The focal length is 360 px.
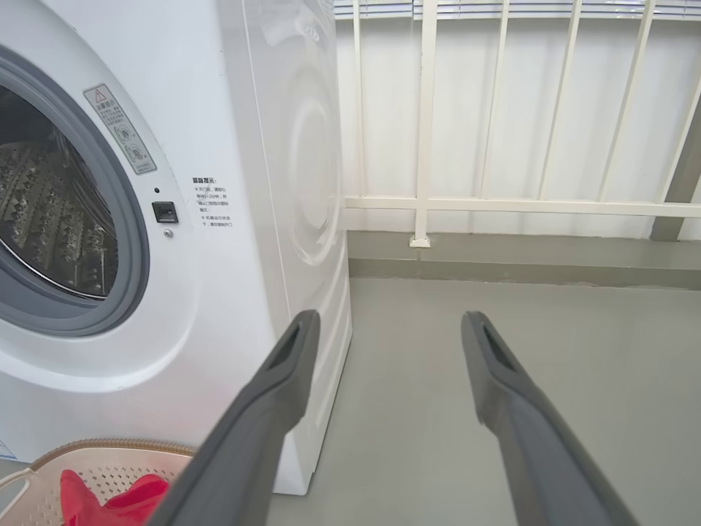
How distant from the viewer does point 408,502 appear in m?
0.515

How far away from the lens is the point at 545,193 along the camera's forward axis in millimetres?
1078

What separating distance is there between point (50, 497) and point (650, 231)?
1.638 meters

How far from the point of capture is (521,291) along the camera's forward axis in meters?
1.017

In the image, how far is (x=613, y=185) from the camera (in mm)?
1078

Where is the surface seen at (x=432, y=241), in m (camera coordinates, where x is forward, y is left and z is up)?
(1.203, -0.275, 0.073)

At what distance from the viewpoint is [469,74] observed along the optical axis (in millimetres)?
1008

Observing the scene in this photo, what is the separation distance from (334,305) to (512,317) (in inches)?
20.46

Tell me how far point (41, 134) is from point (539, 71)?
1.159m

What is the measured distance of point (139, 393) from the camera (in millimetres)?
460

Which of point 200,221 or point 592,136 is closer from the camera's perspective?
point 200,221

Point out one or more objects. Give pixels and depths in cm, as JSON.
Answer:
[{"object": "low concrete curb", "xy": [569, 263], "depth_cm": 103.0}, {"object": "white railing", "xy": [569, 209], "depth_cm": 104.9}]

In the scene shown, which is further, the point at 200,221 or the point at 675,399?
the point at 675,399

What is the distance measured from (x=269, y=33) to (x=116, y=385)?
455 millimetres

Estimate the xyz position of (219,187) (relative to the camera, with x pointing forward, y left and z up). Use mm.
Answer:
(322, 116, 67)

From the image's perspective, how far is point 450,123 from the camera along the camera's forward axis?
3.516 feet

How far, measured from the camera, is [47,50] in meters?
0.308
